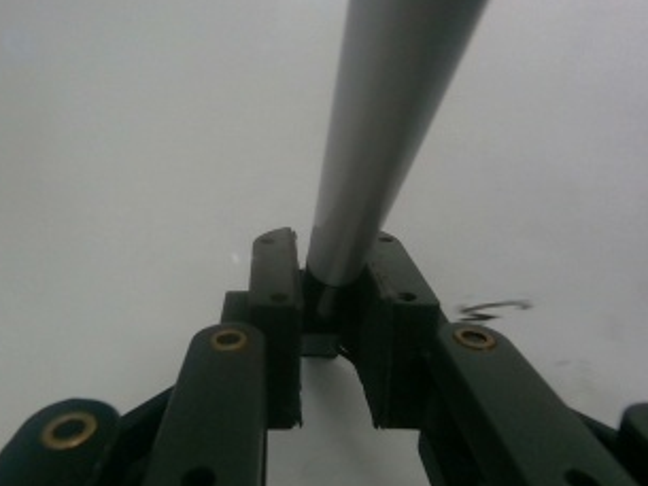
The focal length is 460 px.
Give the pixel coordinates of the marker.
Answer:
[385,115]

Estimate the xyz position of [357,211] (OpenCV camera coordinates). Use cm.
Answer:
(0.5, -0.5, 6.8)

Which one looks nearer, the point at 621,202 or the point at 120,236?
the point at 621,202

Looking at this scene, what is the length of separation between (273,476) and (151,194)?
0.329 ft

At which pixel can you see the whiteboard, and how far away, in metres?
[45,200], 0.172 metres

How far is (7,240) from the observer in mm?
169

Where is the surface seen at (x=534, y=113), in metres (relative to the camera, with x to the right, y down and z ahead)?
(0.058, -0.036, 0.132)

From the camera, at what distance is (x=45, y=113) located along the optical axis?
0.640 ft

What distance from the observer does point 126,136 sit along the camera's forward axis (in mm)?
174

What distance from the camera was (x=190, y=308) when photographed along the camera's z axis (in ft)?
0.444

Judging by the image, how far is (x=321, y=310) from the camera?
0.096 meters

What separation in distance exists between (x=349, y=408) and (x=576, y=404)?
48 millimetres

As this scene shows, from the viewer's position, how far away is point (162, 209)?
15.4 centimetres

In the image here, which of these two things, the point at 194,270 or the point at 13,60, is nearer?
the point at 194,270

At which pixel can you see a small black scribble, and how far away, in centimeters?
(498, 306), 11.3 centimeters

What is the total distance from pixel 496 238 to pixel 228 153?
89 millimetres

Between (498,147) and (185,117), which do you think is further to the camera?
(185,117)

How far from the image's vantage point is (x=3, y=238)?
0.560 ft

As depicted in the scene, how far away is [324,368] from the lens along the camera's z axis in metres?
0.101

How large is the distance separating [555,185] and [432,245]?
0.034m
